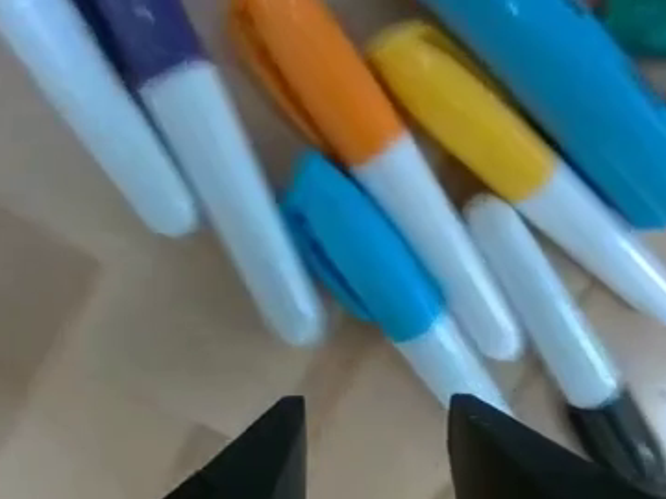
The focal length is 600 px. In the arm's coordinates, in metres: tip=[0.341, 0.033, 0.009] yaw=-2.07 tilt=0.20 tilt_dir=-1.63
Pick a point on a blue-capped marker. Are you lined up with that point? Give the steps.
Blue-capped marker: at (363, 274)
Going straight down, the gripper lands at: (368, 395)
Offset right in the picture ≈ -0.004 m
Offset up in the picture ≈ 0.026 m
Picture right, in the arm's axes = (cos(yaw), sin(yaw)) = (cos(-2.07), sin(-2.07)) = (-0.479, -0.878)
Picture up, in the arm's axes = (-sin(yaw), cos(yaw)) = (0.878, -0.479)
Move = offset right × picture right + offset up × picture up = -0.004 × (-0.479, -0.878) + 0.026 × (0.878, -0.479) = (0.025, -0.009) m
New position = tip + move = (0.341, 0.033) + (0.025, -0.009) = (0.366, 0.024) m
Length of the move = √(0.025² + (-0.009)²) = 0.027 m
Lined up (within 0.02 m)? 0.027 ≥ 0.02, so no
